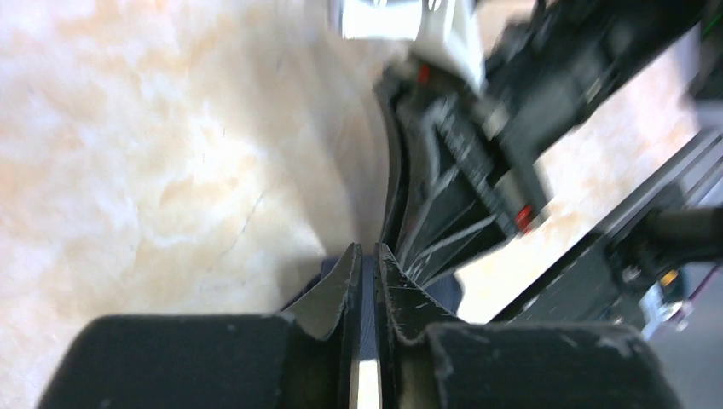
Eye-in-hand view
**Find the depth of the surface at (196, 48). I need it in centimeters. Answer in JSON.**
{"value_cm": 20.5}

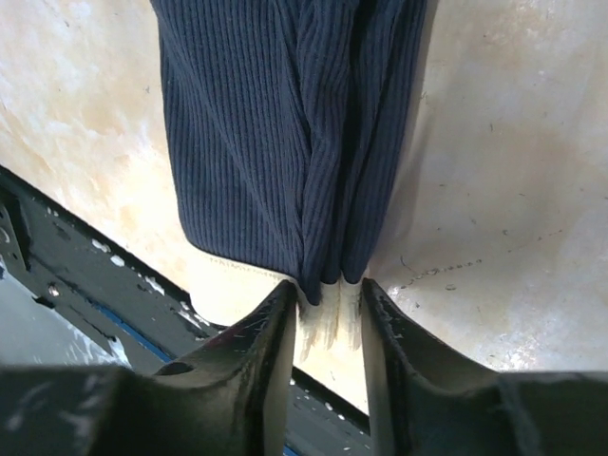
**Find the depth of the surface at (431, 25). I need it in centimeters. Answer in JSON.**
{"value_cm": 10.1}

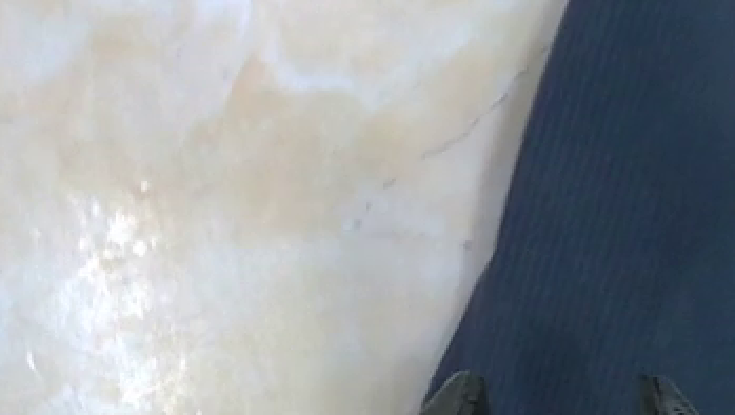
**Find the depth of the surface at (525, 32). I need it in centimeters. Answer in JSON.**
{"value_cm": 17.8}

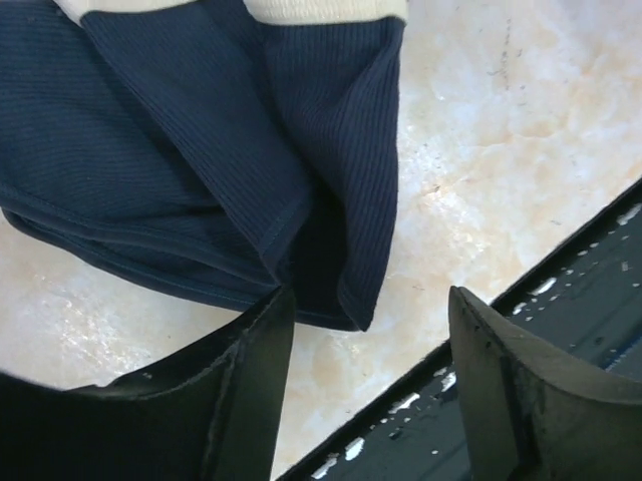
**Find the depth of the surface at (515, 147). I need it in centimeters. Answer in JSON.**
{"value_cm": 20.2}

